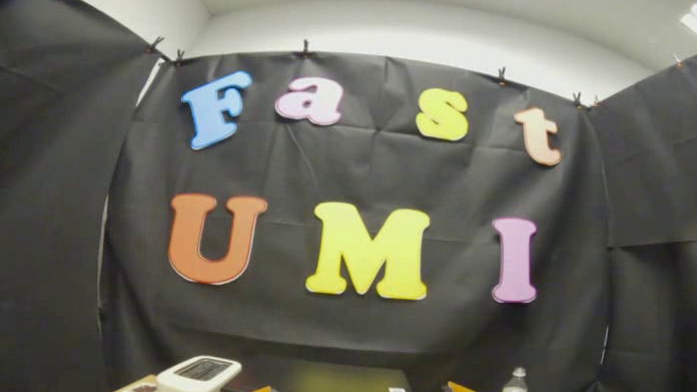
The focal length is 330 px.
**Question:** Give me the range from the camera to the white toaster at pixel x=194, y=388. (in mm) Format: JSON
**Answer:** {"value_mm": 409}

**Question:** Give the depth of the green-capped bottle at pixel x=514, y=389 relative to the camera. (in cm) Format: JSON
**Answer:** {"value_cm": 49.4}

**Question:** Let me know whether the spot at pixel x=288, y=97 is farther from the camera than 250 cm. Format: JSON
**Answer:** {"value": false}

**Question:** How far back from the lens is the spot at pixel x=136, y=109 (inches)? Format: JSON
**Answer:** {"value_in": 39.1}

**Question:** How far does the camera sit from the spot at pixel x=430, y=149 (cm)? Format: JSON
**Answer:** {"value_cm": 102.9}

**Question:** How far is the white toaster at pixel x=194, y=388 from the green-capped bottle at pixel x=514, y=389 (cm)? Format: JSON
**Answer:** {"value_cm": 62.6}

